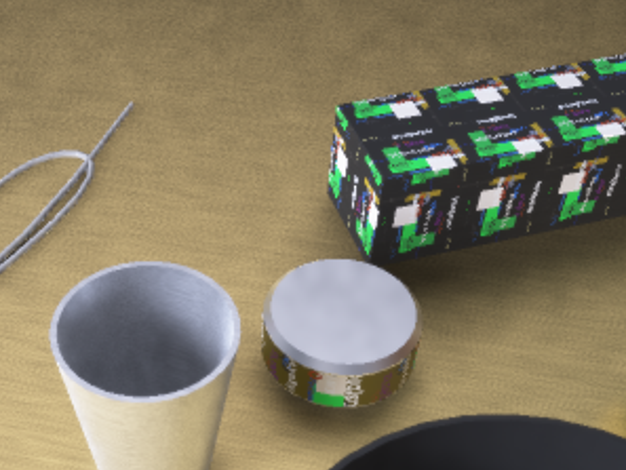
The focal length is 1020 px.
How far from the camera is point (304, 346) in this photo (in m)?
0.53

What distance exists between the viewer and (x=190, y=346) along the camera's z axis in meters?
0.49

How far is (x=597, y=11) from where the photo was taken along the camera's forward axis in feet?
2.80

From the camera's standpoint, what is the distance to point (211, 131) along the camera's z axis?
712 mm

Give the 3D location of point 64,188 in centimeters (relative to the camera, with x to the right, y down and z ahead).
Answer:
(-16.1, -3.0, 65.1)

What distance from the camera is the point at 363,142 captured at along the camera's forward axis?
23.57 inches

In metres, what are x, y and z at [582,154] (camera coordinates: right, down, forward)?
(0.153, -0.045, 0.619)

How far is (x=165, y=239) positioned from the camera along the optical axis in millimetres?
629

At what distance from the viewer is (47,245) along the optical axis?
61.8cm

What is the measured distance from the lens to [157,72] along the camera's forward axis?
0.76 m

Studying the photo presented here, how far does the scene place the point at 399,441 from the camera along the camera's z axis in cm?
39.1

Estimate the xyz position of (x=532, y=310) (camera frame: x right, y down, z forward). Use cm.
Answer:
(12.5, 4.5, 60.6)
